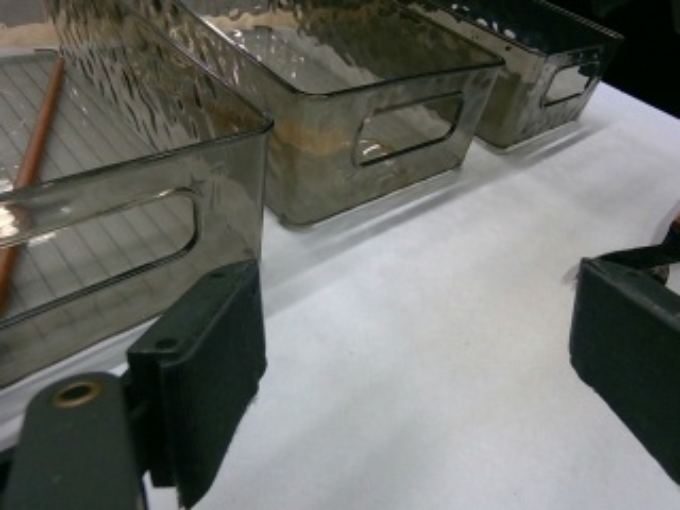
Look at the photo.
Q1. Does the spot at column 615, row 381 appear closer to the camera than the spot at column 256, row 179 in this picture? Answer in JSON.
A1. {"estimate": true}

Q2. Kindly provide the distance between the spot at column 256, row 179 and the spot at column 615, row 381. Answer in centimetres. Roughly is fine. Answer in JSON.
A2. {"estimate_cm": 14}

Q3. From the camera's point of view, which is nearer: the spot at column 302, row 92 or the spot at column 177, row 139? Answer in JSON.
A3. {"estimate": "spot at column 302, row 92"}

